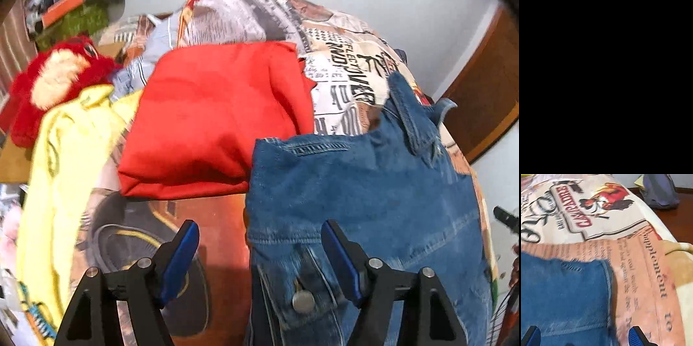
From the lens, the bed cover seen at (x=686, y=300) is about 6.8 inches away.
The depth of point (x=632, y=190) is 55.9 inches.
The camera sees the denim jacket seen at (x=524, y=300) at a depth of 7.1 inches.
Depth-wise, point (x=587, y=207) exceeds point (x=541, y=309) by 9.7 inches.
The real-world distance between point (x=632, y=190) and the bed cover seen at (x=686, y=300) is approximately 58.1 inches.
Point (x=580, y=211) lies at roughly 15.9 inches from the camera.
The z-distance from the camera to point (x=526, y=192) is 20.7 inches.
